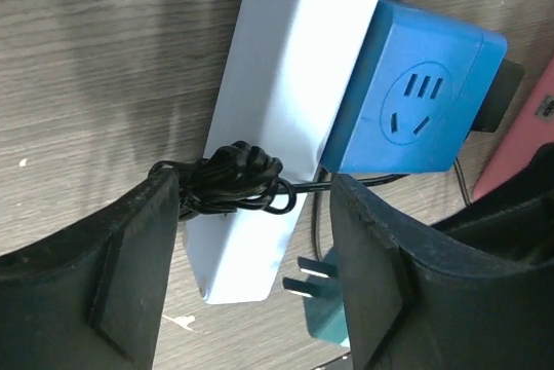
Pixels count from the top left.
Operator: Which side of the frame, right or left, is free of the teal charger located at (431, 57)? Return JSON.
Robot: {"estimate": "left"}
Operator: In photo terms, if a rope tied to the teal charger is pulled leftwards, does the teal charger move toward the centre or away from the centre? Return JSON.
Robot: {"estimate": "toward the centre"}
